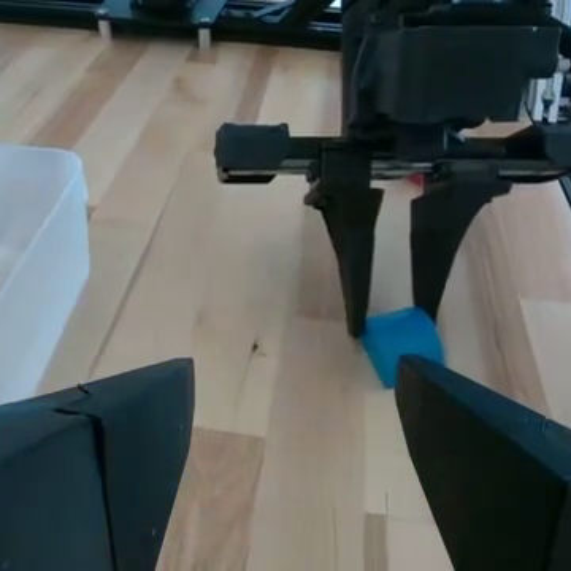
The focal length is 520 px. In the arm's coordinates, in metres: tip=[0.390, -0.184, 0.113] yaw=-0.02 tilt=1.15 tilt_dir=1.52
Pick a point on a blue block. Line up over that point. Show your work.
Blue block: at (402, 332)
Spot straight below the gripper: (253, 567)
Offset right in the image ≈ 0.074 m
Offset up in the image ≈ 0.103 m
Image right, in the arm's axes = (cos(yaw), sin(yaw)) = (cos(-0.02), sin(-0.02)) = (1.000, -0.020)
Image up, in the arm's axes = (-sin(yaw), cos(yaw)) = (0.020, 1.000)
Move = offset right × image right + offset up × image up = 0.074 × (1.000, -0.020) + 0.103 × (0.020, 1.000) = (0.076, 0.102) m
New position = tip + move = (0.390, -0.184) + (0.076, 0.102) = (0.466, -0.082) m
Distance to move = √(0.076² + 0.102²) = 0.127 m
Lined up to begin with (within 0.02 m)? 0.127 ≥ 0.02, so no
